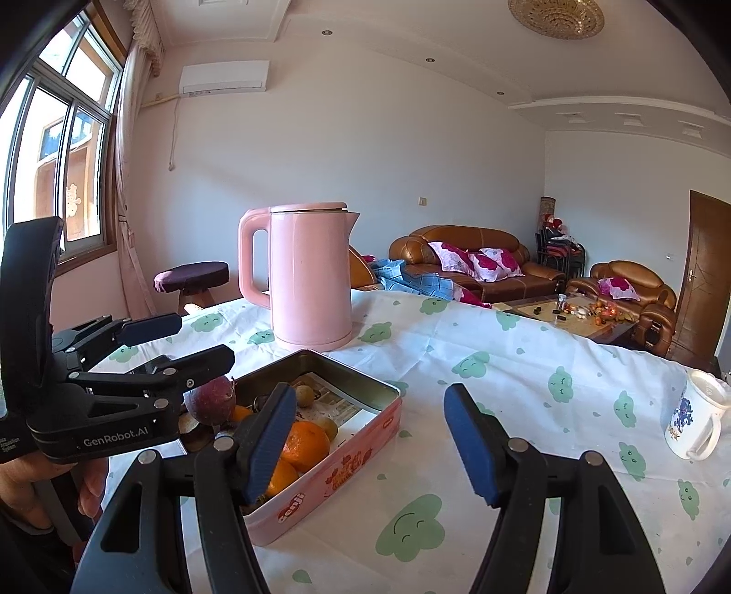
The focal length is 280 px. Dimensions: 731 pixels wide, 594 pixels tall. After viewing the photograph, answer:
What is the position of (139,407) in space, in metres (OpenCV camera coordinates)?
(-0.099, 0.040, 0.086)

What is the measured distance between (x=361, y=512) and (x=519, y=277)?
3118mm

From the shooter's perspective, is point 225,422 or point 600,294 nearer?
point 225,422

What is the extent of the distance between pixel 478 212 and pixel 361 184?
160.9 centimetres

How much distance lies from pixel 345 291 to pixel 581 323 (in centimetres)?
170.5

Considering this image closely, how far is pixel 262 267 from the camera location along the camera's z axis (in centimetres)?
237.3

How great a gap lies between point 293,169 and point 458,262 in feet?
5.568

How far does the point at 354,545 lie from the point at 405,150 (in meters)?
3.093

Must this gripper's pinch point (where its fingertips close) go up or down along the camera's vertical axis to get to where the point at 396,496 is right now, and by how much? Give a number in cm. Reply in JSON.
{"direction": "down", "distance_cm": 11.7}

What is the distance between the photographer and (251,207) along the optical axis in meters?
2.163

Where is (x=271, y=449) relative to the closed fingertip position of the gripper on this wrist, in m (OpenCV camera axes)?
(-0.031, 0.006, -0.052)

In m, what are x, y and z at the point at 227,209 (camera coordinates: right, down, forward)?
(-1.214, -0.902, 2.076)

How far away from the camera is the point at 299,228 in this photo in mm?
380

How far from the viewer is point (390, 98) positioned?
7.504 feet

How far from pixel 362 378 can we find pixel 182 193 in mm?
2465

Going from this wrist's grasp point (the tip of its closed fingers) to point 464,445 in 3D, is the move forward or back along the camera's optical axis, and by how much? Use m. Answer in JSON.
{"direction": "back", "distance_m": 0.045}

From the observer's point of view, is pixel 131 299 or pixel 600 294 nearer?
pixel 131 299

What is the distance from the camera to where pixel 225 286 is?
2.223 meters

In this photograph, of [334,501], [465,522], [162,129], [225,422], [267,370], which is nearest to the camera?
[465,522]

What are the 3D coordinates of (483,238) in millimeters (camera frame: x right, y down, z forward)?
(1333, -890, 2989)

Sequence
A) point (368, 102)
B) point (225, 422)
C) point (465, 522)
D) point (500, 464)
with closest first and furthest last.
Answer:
point (500, 464) < point (465, 522) < point (225, 422) < point (368, 102)

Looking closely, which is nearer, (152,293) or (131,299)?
(131,299)

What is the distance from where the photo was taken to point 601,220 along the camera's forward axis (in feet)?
9.317

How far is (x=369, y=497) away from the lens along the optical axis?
0.657 feet

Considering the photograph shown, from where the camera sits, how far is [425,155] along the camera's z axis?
267.1cm

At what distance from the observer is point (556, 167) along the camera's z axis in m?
3.329

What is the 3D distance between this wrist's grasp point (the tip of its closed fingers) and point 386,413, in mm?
130
